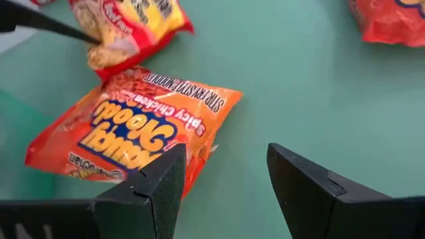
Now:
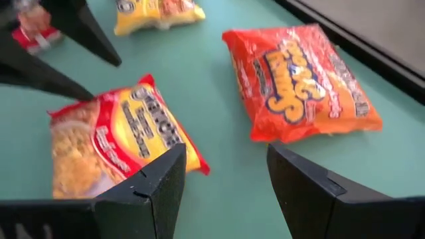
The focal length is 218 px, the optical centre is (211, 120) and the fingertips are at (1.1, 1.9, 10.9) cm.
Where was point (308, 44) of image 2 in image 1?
out of view
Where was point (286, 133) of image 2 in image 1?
[417, 34]
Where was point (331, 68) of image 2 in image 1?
out of view
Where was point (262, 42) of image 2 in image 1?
out of view
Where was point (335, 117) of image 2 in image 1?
out of view
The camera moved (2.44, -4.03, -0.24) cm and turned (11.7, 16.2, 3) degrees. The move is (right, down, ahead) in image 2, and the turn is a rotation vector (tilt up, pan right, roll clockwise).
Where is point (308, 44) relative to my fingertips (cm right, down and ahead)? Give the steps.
Match in image 1: out of view, so can't triangulate
Depth by eye ≈ 22.5 cm
Right of the camera = (x - centre x) · depth / focal length = (308 - 211) · 22.5 / 218 = 10.0 cm
Down from the camera = (y - centre y) · depth / focal length = (44 - 120) · 22.5 / 218 = -7.8 cm
Offset = (right, down, depth) - fingertips = (10.0, -7.8, 22.5) - (1.1, 1.9, 10.9) = (8.9, -9.7, 11.6) cm
Between the fingers? no
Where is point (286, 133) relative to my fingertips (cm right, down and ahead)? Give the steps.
Match in image 1: (417, 34)
Lens distortion: small
Corrected for the turn = (417, 34) rotated by (-11.7, -16.2, -3) degrees = (314, 86)
Parallax in y = 86 - 133 = -47 px
Pixels from centre = 86 - 120 = -34 px
Depth = (focal length · move down - pixels from centre · move ahead) / parallax = (218 · (-4.03) - (-34) · (-0.24)) / (-47) = (-878.54 - 8.16) / (-47) = -886.7 / (-47) = 18.9 cm
Right of the camera = (x - centre x) · depth / focal length = (286 - 211) · 18.9 / 218 = 6.5 cm
Down from the camera = (y - centre y) · depth / focal length = (133 - 120) · 18.9 / 218 = 1.1 cm
Offset = (right, down, depth) - fingertips = (6.5, 1.1, 18.9) - (1.1, 1.9, 10.9) = (5.4, -0.8, 8.0) cm
Between the fingers? no
